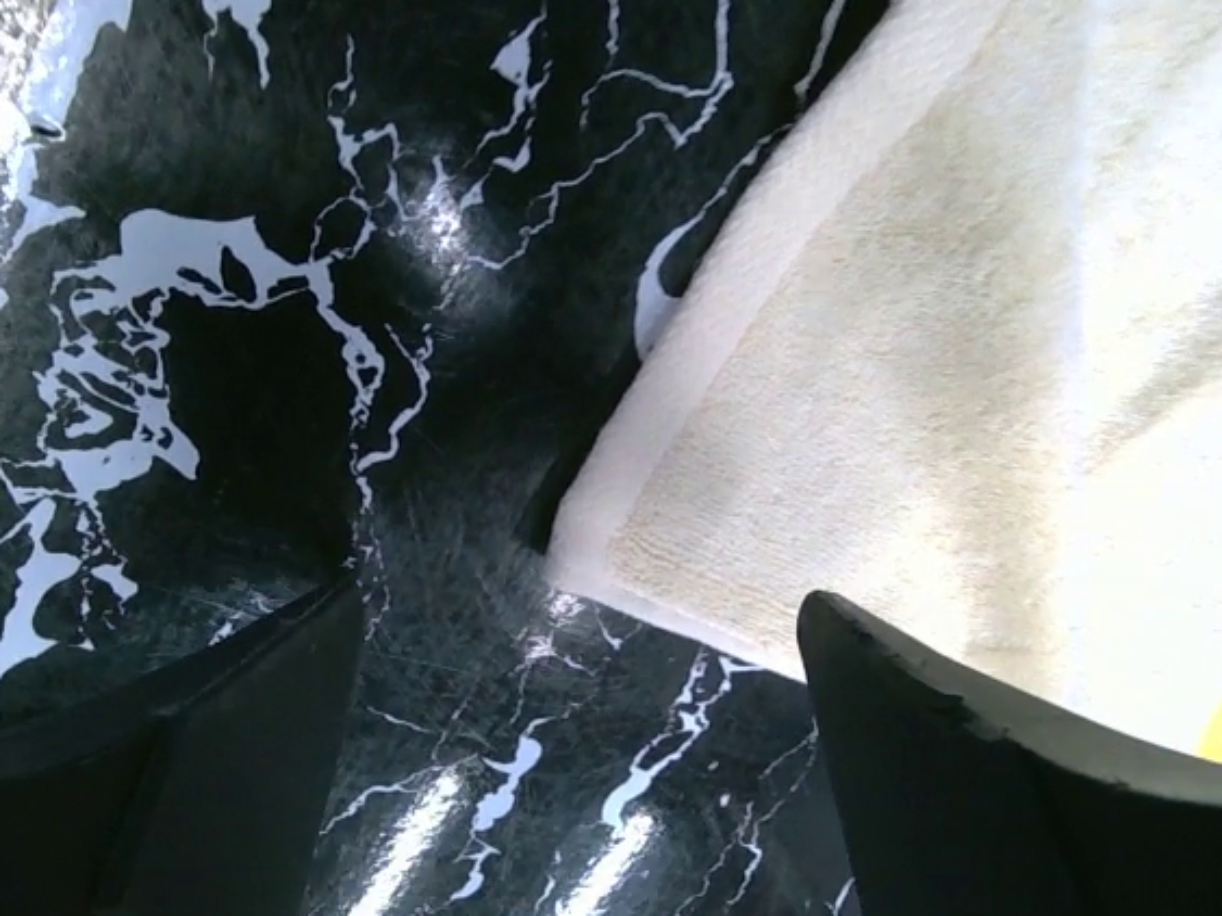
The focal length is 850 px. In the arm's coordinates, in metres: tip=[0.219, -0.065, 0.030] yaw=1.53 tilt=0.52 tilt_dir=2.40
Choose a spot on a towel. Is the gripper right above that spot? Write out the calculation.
Towel: at (962, 383)
Where the gripper would land: (542, 551)
Error right in the image ≈ 0.094 m
Error up in the image ≈ 0.027 m
Image right, in the arm's axes = (cos(yaw), sin(yaw)) = (cos(1.53), sin(1.53)) = (0.041, 0.999)
Image up, in the arm's axes = (-sin(yaw), cos(yaw)) = (-0.999, 0.041)
Move = error right · image right + error up · image up = 0.094 · (0.041, 0.999) + 0.027 · (-0.999, 0.041) = (-0.023, 0.095) m
New position = tip + move = (0.219, -0.065) + (-0.023, 0.095) = (0.196, 0.030) m
Distance to move = √((-0.023)² + 0.095²) = 0.098 m
Lined up (within 0.02 m)? 0.098 ≥ 0.02, so no
